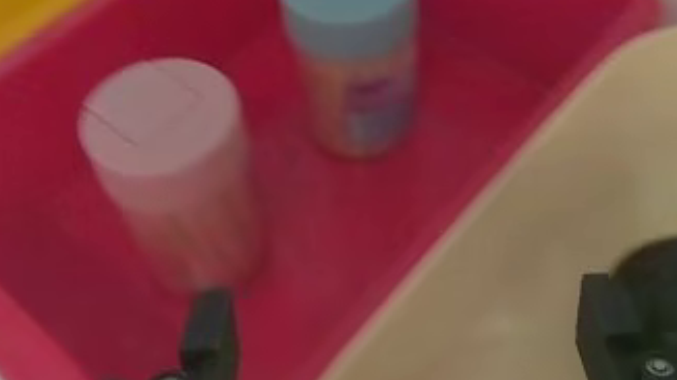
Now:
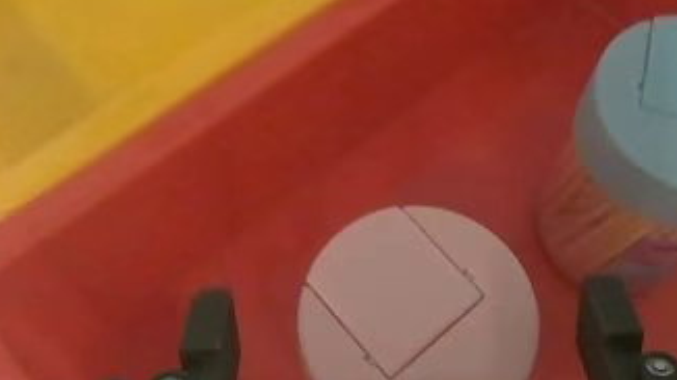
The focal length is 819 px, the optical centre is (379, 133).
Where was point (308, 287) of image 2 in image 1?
[87, 109]
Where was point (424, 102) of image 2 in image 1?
[224, 62]
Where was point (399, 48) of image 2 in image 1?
[182, 10]
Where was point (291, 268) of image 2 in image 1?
hidden
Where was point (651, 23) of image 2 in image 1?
out of view
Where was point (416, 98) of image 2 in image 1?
[216, 59]
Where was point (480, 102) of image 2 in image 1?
[265, 55]
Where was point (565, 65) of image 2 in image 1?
hidden
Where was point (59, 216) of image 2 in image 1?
out of view
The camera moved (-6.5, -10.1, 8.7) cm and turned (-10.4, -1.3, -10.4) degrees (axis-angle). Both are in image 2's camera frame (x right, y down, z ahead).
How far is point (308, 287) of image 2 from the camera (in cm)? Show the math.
In image 1: (87, 109)
Lens distortion: small
With the camera's turn undone = (87, 109) rotated by (10.4, 1.3, 10.4) degrees = (123, -93)
Parallax in y = -93 − 287 = -380 px
Pixels from centre = -93 − 133 = -226 px
Depth = (focal length × move down − pixels from centre × move ahead) ÷ parallax = (819 × (-10.1) − (-226) × 8.7) ÷ (-380) = (-8271.9 − (-1966.2)) ÷ (-380) = -6305.7 ÷ (-380) = 16.6 cm
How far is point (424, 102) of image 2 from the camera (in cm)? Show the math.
In image 1: (224, 62)
Lens distortion: small
With the camera's turn undone = (224, 62) rotated by (10.4, 1.3, 10.4) degrees = (267, -117)
Parallax in y = -117 − 102 = -219 px
Pixels from centre = -117 − 133 = -250 px
Depth = (focal length × move down − pixels from centre × move ahead) ÷ parallax = (819 × (-10.1) − (-250) × 8.7) ÷ (-219) = (-8271.9 − (-2175)) ÷ (-219) = -6096.9 ÷ (-219) = 27.8 cm
